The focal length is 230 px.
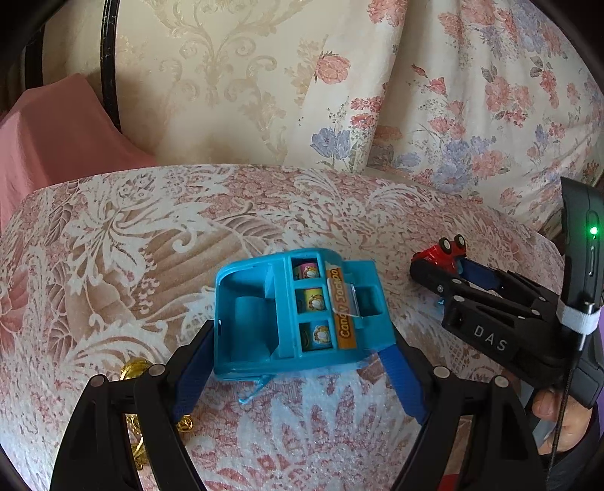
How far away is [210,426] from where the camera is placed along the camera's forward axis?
0.305ft

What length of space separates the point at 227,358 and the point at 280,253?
52 millimetres

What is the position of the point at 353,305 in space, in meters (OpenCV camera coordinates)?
(0.023, 0.018, 0.094)

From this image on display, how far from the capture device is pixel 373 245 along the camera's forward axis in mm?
187

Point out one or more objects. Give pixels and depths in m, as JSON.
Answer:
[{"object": "blue plastic toy slot machine", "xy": [298, 314], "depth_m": 0.088}, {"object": "orange strip label", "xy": [344, 307], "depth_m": 0.091}]

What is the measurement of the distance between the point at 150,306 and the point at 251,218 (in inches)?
3.88

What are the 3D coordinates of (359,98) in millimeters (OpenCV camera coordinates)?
(94, -246, 282)

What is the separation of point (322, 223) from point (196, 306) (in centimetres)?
11.6

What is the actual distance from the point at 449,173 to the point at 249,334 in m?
0.62

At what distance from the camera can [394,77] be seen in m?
0.30

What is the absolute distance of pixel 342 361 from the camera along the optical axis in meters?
0.08

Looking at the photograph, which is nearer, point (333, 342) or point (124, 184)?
point (333, 342)

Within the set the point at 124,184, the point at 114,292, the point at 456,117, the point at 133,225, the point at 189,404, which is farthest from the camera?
the point at 456,117

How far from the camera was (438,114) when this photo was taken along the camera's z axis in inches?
13.91

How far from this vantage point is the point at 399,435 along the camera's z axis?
0.10 metres

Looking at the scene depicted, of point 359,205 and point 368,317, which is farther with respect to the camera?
point 359,205

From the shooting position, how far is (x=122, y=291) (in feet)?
0.40

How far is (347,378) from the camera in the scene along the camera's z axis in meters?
0.12
